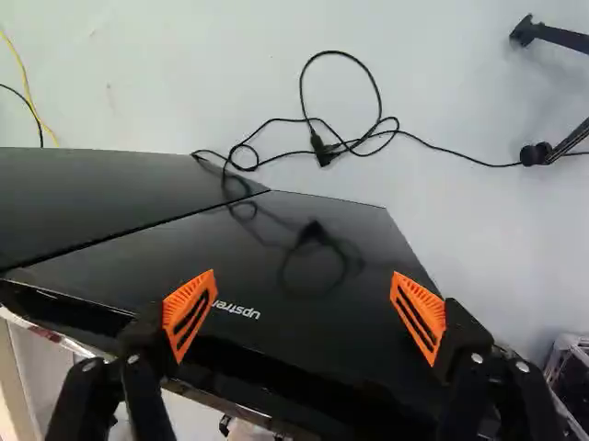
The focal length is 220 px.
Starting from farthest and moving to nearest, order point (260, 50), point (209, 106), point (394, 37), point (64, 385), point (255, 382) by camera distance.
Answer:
point (209, 106)
point (260, 50)
point (394, 37)
point (255, 382)
point (64, 385)

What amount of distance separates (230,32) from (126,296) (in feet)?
3.35

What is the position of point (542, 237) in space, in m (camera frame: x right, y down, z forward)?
(0.857, 0.026, 0.771)

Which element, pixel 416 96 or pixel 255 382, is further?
pixel 416 96

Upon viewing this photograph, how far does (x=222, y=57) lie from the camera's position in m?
0.85

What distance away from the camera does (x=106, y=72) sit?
985mm

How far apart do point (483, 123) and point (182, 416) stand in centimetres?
236.7

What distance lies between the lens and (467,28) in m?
0.66

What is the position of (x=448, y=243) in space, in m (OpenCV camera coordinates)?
(0.554, 0.049, 0.842)

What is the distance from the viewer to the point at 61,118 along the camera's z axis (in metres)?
1.12

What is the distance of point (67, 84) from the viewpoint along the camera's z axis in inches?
41.52

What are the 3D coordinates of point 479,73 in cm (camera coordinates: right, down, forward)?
(56.3, -50.3, 68.7)

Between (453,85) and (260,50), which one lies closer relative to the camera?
(453,85)

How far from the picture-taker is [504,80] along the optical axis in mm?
677

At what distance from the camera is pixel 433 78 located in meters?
0.72

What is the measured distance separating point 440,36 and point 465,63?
118mm

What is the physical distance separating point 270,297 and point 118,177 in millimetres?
501

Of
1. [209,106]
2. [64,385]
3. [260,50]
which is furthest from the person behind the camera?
[209,106]

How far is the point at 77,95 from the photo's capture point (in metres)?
1.06

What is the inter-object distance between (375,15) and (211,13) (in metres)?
0.61

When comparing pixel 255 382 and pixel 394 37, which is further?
pixel 394 37

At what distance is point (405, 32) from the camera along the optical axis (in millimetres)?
698

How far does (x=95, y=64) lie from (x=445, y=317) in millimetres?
1605
